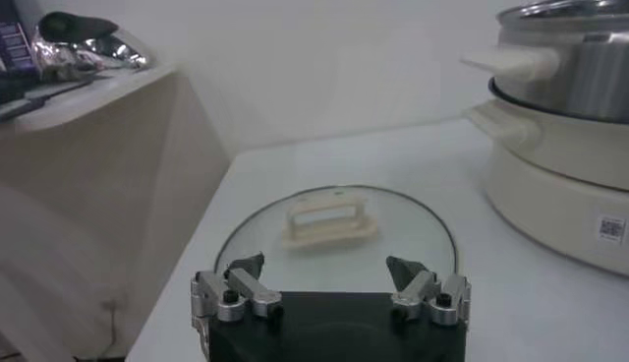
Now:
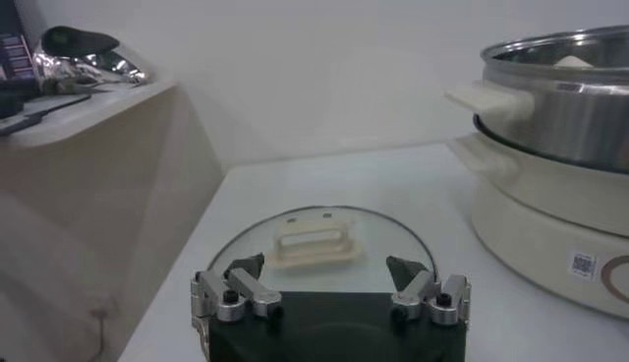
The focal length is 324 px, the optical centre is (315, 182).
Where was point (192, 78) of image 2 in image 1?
[193, 62]
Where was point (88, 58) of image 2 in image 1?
[88, 43]
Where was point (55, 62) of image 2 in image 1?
[54, 50]
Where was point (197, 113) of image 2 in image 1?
[200, 98]
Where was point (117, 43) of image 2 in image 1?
[116, 27]
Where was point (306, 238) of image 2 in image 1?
[319, 215]
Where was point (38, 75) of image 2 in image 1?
[37, 63]
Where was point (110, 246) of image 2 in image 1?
[118, 237]
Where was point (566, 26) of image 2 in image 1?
out of view
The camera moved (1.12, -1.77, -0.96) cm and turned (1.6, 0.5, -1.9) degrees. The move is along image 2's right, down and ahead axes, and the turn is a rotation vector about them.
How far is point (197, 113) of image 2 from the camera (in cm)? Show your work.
Same point in image 1: (200, 98)
Lens distortion: small
Without the rotation = (200, 98) rotated by (-1.6, -0.5, 1.9) degrees = (200, 104)
Parallax in y = 104 − 113 = -9 px, too small to triangulate
Depth by eye ≈ 68.1 cm
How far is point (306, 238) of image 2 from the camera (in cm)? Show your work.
Same point in image 1: (319, 215)
Lens distortion: small
Without the rotation = (319, 215) rotated by (-1.6, -0.5, 1.9) degrees = (315, 224)
Parallax in y = 224 − 238 = -14 px
Pixels from centre = 224 − 182 = 42 px
Depth = (focal length × move down − pixels from centre × move ahead) ÷ parallax = (324 × (-1.77) − 42 × (-0.96)) ÷ (-14) = (-573.48 − (-40.32)) ÷ (-14) = -533.16 ÷ (-14) = 38.1 cm
